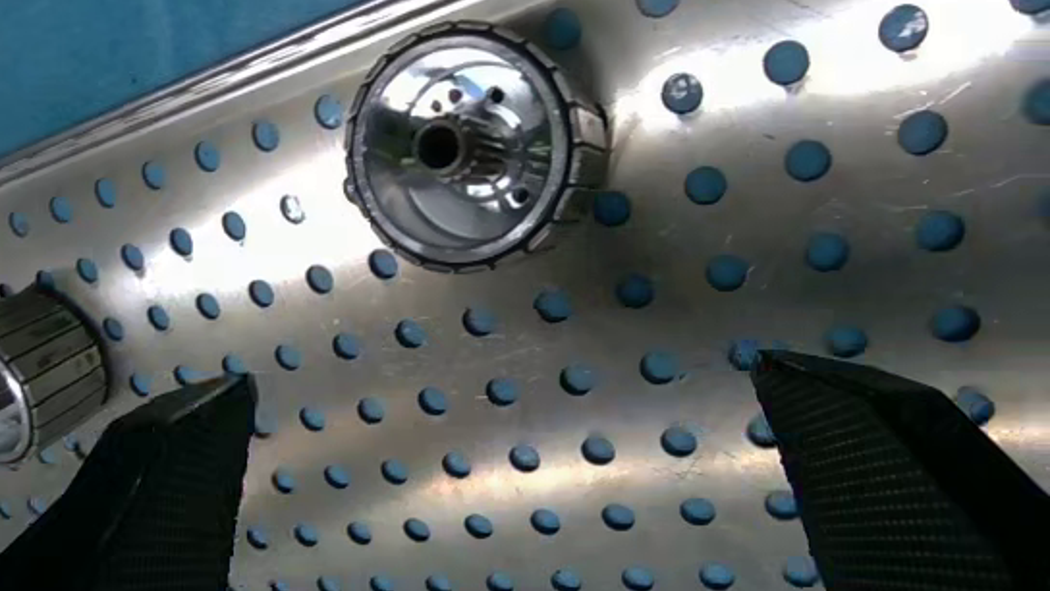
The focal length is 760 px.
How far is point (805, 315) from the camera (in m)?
0.145
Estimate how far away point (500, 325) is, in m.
0.169
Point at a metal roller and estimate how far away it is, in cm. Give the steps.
Position in the image: (466, 157)
Endpoints: (377, 233), (548, 62)
Apparent span = √((548 − 377)² + (233 − 62)²) = 242 px
Real span ≈ 4.7 cm
Distance = focal length × real span / apparent span = 760 × 4.7 / 242 = 14.8 cm
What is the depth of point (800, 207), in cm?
14.0
